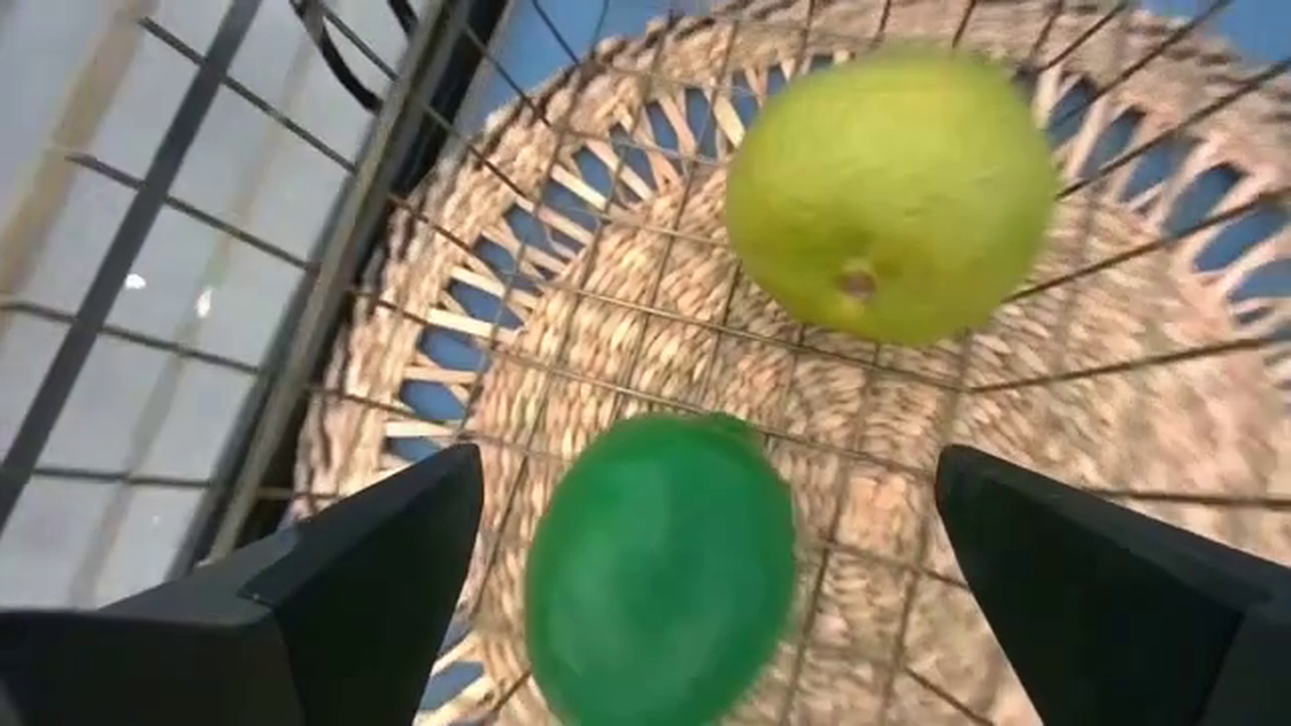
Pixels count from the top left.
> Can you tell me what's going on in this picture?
A gripper's two dark fingers reach toward a smooth green object and a yellow-green fruit, with thin wire mesh in view and a round woven mat on a blue surface behind them.
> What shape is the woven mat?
It looks round.
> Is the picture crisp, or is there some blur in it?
It is somewhat blurry, with soft edges on several things.
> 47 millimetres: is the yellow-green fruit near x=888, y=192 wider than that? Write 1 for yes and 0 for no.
1
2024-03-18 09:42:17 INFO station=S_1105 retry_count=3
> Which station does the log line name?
The log line names station S_1105.
